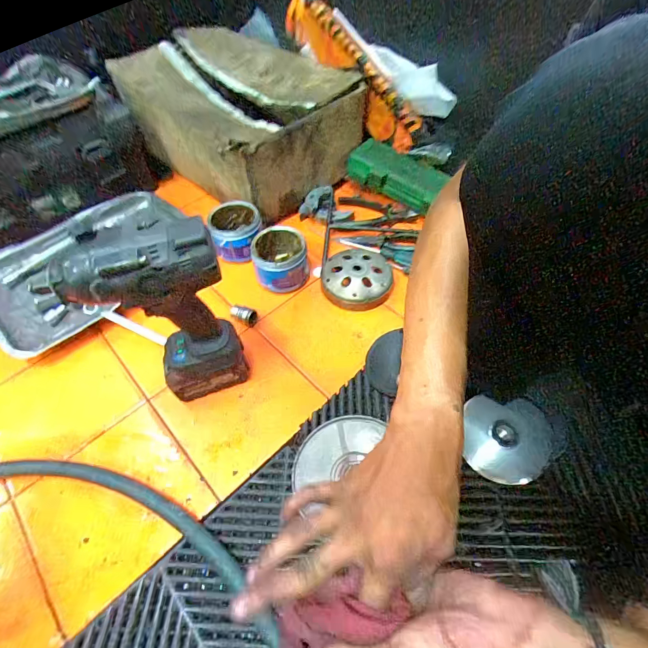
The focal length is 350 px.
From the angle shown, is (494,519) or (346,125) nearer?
(494,519)

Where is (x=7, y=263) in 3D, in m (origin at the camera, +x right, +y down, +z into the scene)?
(-0.624, -0.119, 0.698)

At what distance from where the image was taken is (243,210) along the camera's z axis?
2.315 ft

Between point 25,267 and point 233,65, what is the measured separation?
2.630 feet

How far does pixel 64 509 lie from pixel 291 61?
975mm

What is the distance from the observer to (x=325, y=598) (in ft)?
0.814

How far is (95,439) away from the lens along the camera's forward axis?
518 mm

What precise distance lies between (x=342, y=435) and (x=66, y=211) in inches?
30.88

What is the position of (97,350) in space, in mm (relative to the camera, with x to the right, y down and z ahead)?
(-384, 44, 600)

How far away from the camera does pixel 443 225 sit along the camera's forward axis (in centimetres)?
33.8

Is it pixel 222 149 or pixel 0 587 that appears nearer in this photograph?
pixel 0 587

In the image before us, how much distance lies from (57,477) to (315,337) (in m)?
0.411

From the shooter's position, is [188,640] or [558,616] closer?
[558,616]

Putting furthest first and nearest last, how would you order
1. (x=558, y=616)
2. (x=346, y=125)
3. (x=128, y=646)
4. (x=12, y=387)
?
(x=346, y=125)
(x=12, y=387)
(x=128, y=646)
(x=558, y=616)

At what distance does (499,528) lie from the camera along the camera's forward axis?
432 mm

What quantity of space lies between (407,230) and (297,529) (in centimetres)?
61.6

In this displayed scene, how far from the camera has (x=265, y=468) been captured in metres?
0.481

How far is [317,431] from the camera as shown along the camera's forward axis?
43.8 cm

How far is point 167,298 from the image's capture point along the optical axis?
38.1cm

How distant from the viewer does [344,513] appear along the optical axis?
0.258m

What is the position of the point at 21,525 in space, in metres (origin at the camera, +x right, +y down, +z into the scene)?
(-0.389, 0.259, 0.455)

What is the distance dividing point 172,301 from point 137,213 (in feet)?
1.821

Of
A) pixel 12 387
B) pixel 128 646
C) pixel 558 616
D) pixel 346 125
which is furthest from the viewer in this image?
pixel 346 125
